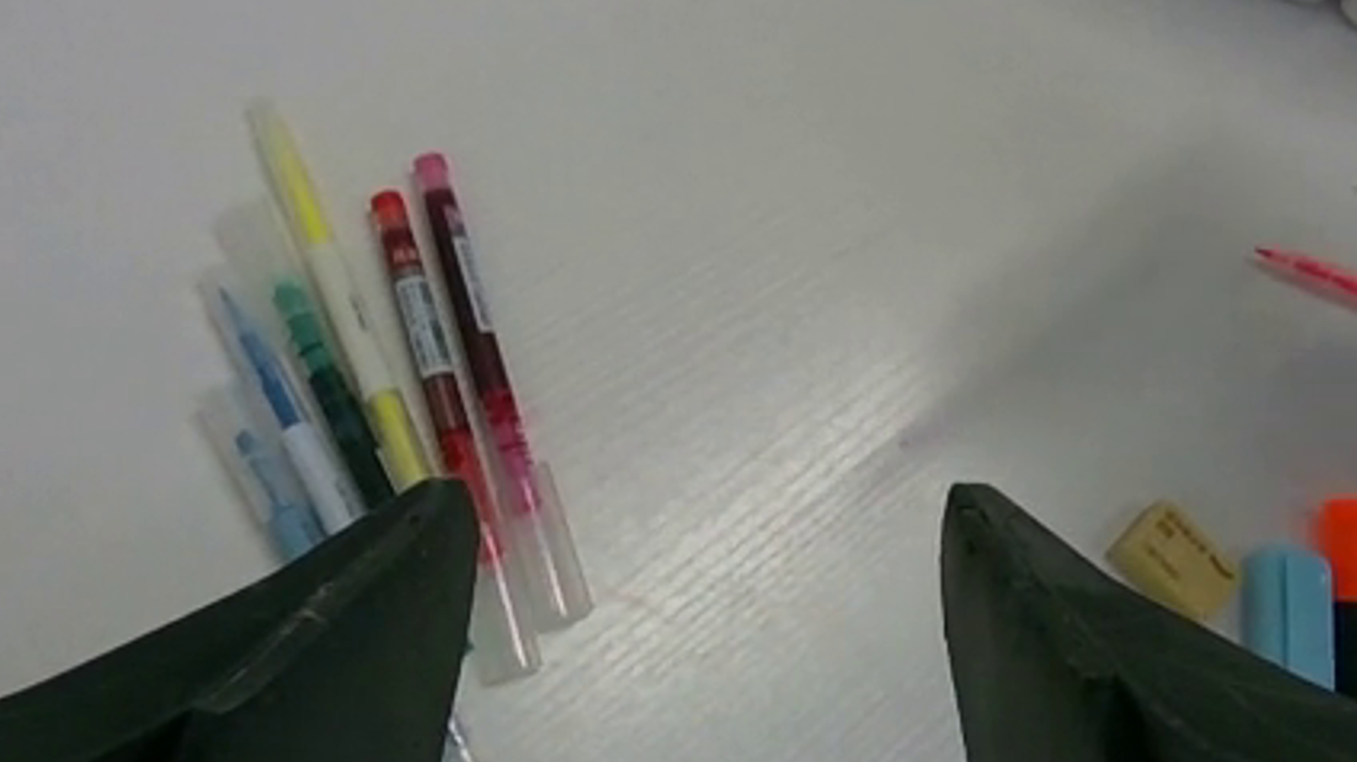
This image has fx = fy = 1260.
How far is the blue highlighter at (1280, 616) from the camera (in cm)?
35.4
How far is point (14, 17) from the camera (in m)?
0.356
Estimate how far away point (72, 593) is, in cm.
30.6
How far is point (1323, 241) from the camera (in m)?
0.425
